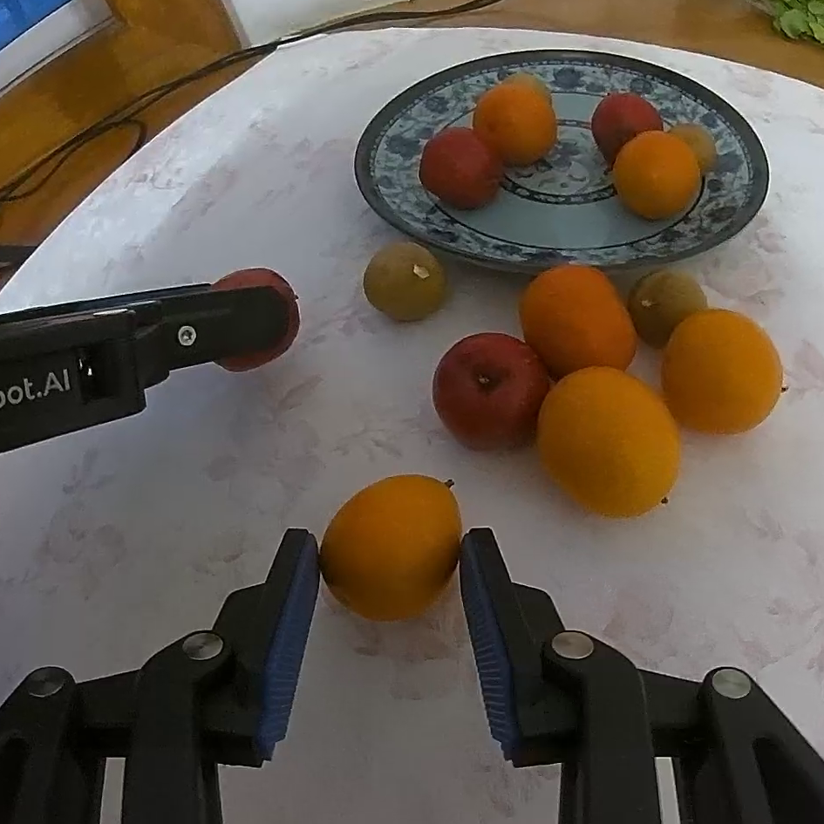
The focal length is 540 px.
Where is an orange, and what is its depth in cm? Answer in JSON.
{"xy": [390, 547], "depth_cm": 11.3}
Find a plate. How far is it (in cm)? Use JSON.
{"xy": [738, 213], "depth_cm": 15.3}
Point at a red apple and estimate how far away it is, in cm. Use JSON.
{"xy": [489, 388], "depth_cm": 13.2}
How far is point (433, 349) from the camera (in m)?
0.175
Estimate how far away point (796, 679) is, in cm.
9.5
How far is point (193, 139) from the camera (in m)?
0.313
